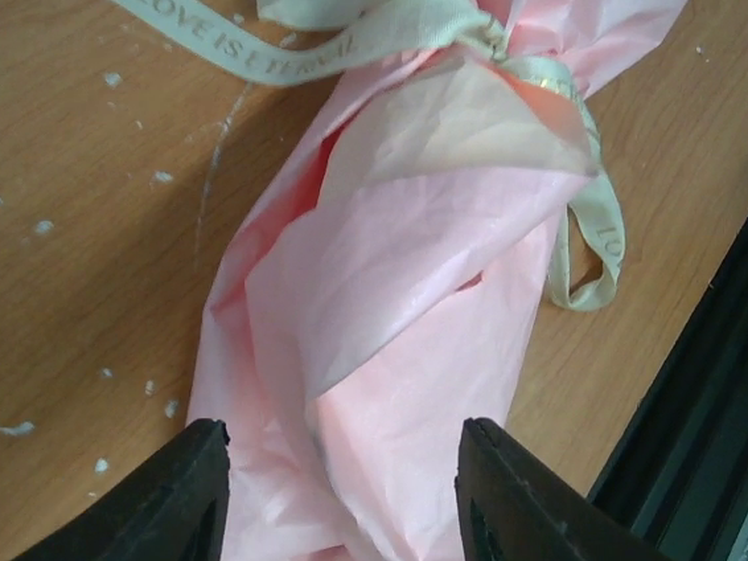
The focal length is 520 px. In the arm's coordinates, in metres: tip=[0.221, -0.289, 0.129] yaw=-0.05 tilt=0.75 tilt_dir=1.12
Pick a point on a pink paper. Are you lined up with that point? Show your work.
Pink paper: at (370, 311)
Where the gripper would land if lowered straight down: (257, 423)
Gap right in the picture ≈ 0.018 m
Gap up in the picture ≈ 0.030 m
Picture right, in the arm's axes = (cos(yaw), sin(yaw)) = (cos(-0.05), sin(-0.05)) = (0.999, -0.050)
Picture up, in the arm's axes = (-sin(yaw), cos(yaw)) = (0.050, 0.999)
Move = gap right * picture right + gap up * picture up = 0.018 * (0.999, -0.050) + 0.030 * (0.050, 0.999) = (0.019, 0.029) m
Target = tip + move = (0.221, -0.289) + (0.019, 0.029) = (0.240, -0.260) m
Distance to move = sqrt(0.019^2 + 0.029^2) = 0.035 m
Lined up (within 0.02 m)? 0.035 >= 0.02, so no
